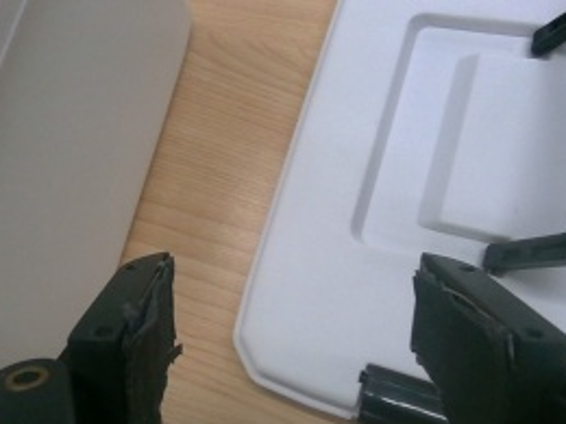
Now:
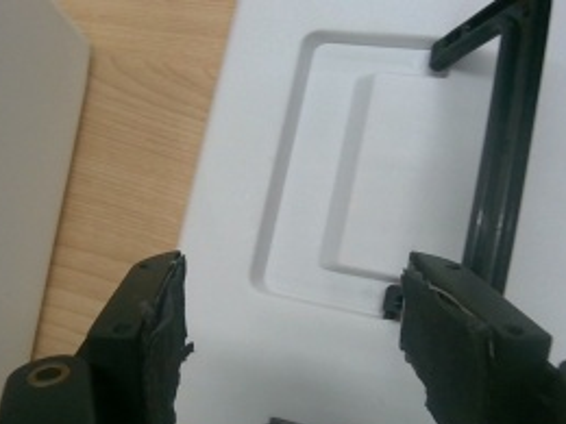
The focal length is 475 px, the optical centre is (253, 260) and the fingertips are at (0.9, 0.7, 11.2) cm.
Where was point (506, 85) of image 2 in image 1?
out of view
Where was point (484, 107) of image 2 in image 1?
out of view
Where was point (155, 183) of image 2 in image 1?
[245, 148]
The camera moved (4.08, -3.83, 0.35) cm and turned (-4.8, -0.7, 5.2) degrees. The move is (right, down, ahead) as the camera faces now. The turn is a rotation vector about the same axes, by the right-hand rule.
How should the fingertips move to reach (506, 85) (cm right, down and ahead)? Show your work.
Same point in image 1: out of view, so can't triangulate
Depth ≈ 13.7 cm
Right of the camera = (x − centre x) × depth ÷ focal length = (506 − 253) × 13.7 ÷ 475 = 7.3 cm
Down from the camera = (y − centre y) × depth ÷ focal length = (85 − 260) × 13.7 ÷ 475 = -5.0 cm
Offset = (right, down, depth) − fingertips = (7.3, -5.0, 13.7) − (0.9, 0.7, 11.2) = (6.4, -5.7, 2.5) cm
Between the fingers? no
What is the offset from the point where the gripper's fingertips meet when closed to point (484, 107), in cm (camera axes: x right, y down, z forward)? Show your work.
Same point in image 1: out of view, so can't triangulate
Depth ≈ 17.2 cm
Right of the camera = (x − centre x) × depth ÷ focal length = (484 − 253) × 17.2 ÷ 475 = 8.4 cm
Down from the camera = (y − centre y) × depth ÷ focal length = (107 − 260) × 17.2 ÷ 475 = -5.5 cm
Offset = (right, down, depth) − fingertips = (8.4, -5.5, 17.2) − (0.9, 0.7, 11.2) = (7.5, -6.2, 6.0) cm
Between the fingers? no
